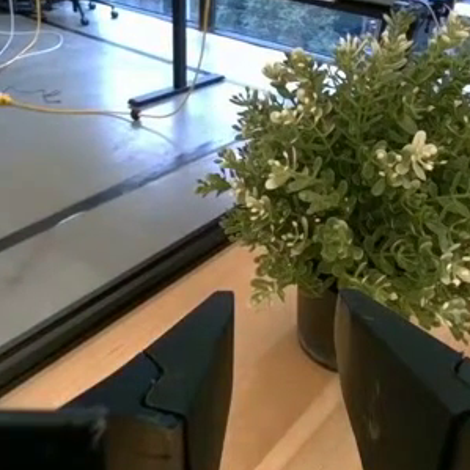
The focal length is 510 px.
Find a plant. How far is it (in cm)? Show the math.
Position in the image: (384, 178)
Edge pixels: (335, 52), (434, 325)
Span in the image = sqrt((434 - 335)^2 + (325 - 52)^2) = 290 px
Actual span: about 13.7 cm
Depth = focal length * actual span / span in the image = 510 * 13.7 / 290 = 24.1 cm
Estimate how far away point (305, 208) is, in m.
0.25
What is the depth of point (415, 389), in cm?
6.7
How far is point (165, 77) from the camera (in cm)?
319.3
